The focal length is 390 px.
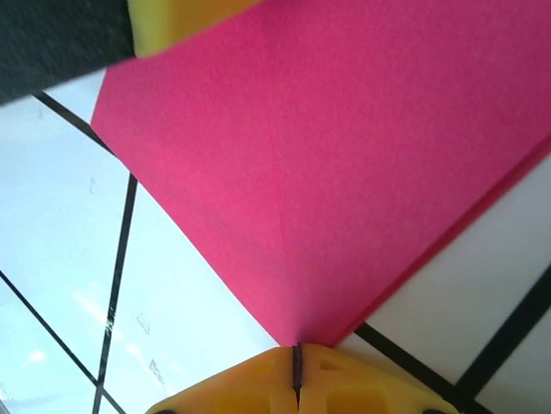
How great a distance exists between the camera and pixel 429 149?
0.068 m

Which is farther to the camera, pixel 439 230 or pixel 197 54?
pixel 197 54

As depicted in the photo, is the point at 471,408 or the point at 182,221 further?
the point at 182,221

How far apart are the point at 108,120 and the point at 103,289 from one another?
0.060 m

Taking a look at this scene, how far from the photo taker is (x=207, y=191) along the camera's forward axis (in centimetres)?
10.1

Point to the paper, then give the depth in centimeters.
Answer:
[370, 150], 7.4 centimeters

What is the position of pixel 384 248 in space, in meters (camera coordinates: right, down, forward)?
(0.021, 0.008, 0.076)

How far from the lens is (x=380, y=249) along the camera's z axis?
0.077 meters

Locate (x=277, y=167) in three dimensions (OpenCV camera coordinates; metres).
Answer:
(0.001, -0.009, 0.087)

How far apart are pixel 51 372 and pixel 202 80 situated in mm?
165

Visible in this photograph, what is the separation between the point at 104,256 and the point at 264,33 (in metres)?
0.094

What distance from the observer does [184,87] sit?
98mm

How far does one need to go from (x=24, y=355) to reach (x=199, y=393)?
0.178 metres

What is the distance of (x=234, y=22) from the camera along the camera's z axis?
8.6cm

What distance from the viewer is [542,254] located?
0.200 feet

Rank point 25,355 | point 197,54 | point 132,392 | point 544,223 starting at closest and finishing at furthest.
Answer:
point 544,223
point 197,54
point 132,392
point 25,355

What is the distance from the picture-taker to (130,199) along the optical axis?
0.396 feet

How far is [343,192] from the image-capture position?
7.9 centimetres
